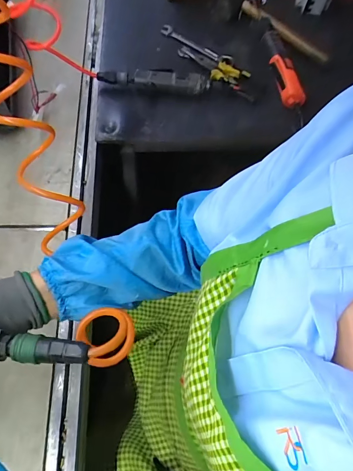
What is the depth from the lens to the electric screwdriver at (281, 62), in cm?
67.9
